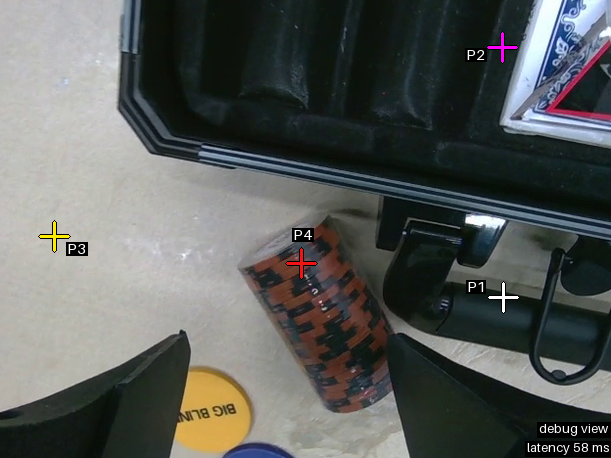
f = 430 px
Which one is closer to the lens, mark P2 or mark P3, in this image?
mark P2
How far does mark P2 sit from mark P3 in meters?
0.196
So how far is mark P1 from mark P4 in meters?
0.081
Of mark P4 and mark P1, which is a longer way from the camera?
mark P1
